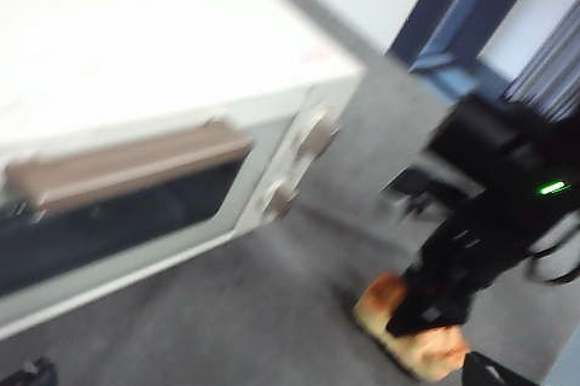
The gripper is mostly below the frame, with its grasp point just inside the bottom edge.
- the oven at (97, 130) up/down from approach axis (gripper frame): 2.8 cm up.
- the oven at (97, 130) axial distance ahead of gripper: 15.6 cm.
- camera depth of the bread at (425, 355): 48.5 cm.
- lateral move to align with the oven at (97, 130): 7.8 cm to the left.
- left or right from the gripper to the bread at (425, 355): Right.
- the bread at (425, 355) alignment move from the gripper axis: 14.4 cm to the right, then 19.4 cm down.
